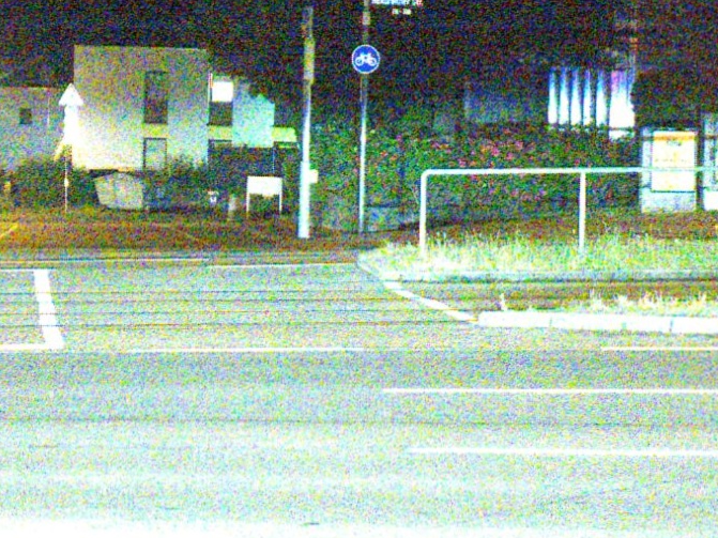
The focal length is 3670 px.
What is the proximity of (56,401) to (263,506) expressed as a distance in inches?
194

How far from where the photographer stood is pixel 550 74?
71404mm

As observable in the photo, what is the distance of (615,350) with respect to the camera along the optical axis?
927 inches

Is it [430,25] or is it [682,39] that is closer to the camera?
[430,25]

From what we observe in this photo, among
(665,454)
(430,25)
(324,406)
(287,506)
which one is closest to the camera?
(287,506)

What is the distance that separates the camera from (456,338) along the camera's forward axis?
81.8ft

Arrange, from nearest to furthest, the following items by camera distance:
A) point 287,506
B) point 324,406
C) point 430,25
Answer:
point 287,506
point 324,406
point 430,25

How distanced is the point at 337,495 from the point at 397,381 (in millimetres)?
5664

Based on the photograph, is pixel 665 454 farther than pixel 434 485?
Yes

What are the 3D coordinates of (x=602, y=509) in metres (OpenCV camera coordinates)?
(0.99, 0.97, 14.93)

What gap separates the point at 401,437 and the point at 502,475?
1.78 meters

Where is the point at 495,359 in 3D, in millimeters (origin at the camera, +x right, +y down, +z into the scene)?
(851, 562, 22898)

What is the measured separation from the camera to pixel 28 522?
14117mm

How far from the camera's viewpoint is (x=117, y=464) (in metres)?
16.4

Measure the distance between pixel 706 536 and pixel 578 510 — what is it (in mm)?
830

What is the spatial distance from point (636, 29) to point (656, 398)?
3945 cm

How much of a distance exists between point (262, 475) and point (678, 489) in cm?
181

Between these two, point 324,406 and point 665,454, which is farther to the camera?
point 324,406

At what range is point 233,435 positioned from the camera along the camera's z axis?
1780cm

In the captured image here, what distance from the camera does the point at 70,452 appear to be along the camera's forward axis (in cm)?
1686

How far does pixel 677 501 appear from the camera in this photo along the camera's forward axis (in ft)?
50.8

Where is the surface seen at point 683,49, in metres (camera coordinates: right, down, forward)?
(5.60, -3.76, 63.45)

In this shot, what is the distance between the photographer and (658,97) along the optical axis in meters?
63.5
